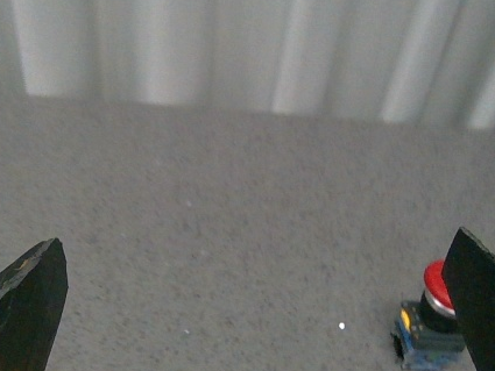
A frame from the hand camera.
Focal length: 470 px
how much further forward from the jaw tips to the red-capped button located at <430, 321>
123 millimeters
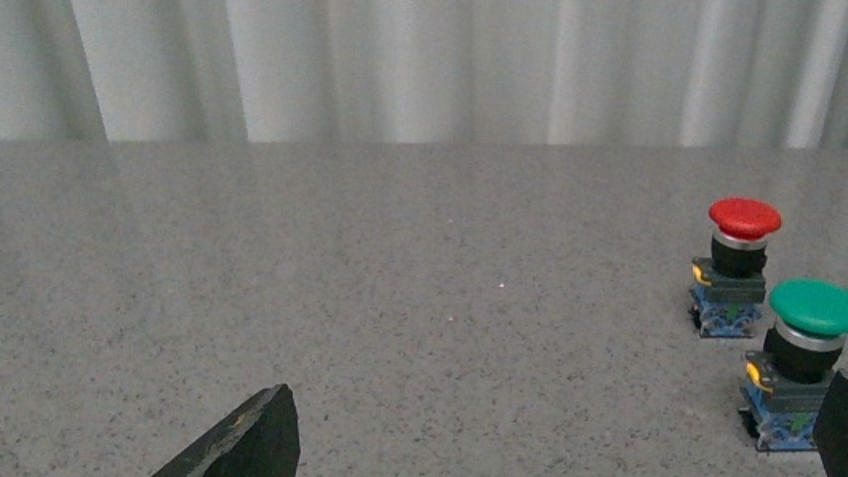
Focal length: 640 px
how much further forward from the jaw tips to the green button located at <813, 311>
145 millimeters
